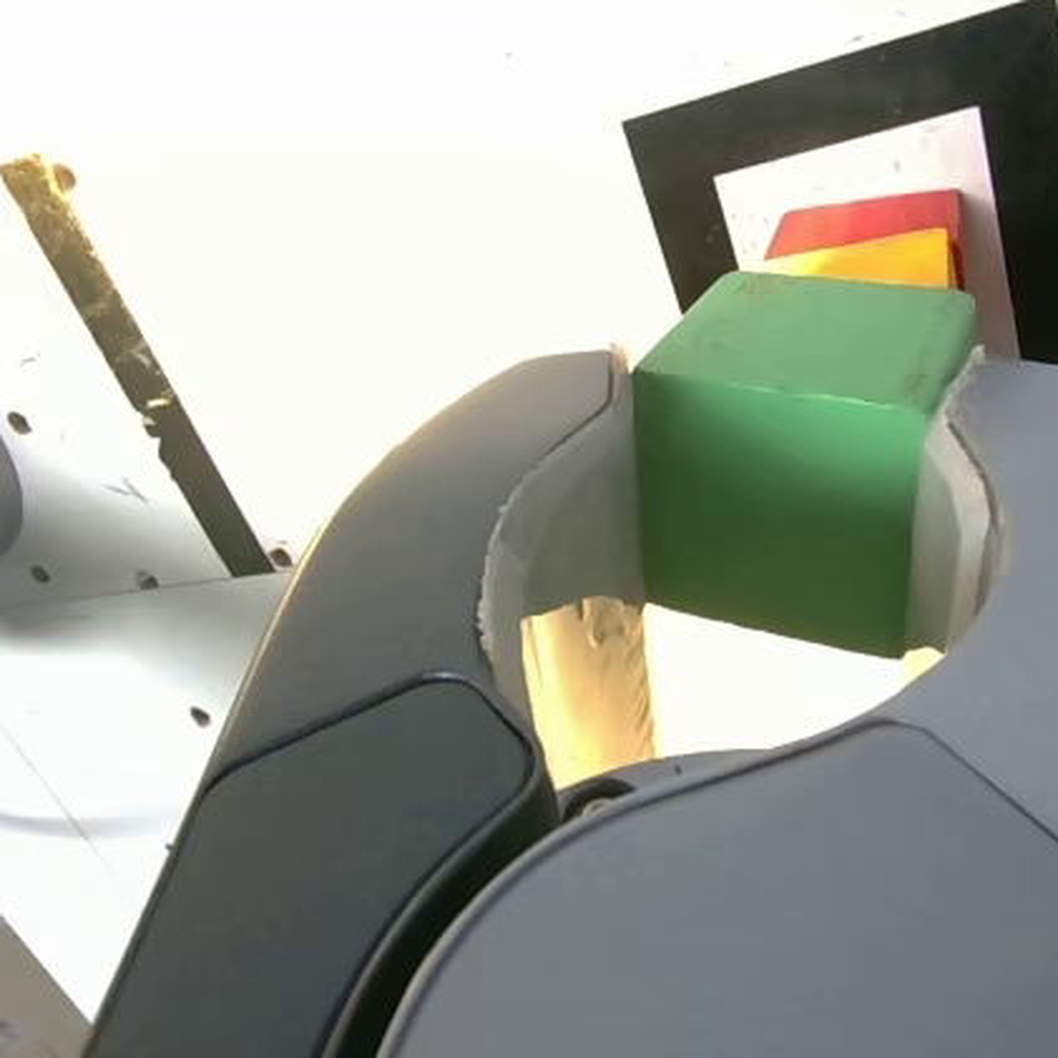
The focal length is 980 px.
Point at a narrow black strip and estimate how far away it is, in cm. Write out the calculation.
Location: (54, 222)
Edges: (19, 162), (254, 574)
Span in the image = √((254 - 19)² + (574 - 162)²) = 474 px
Physical span ≈ 14.8 cm
Distance from the camera = focal length · physical span / span in the image = 980 · 14.8 / 474 = 30.6 cm
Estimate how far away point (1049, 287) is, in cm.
22.9
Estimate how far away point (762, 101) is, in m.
0.225
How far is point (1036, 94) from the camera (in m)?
0.210
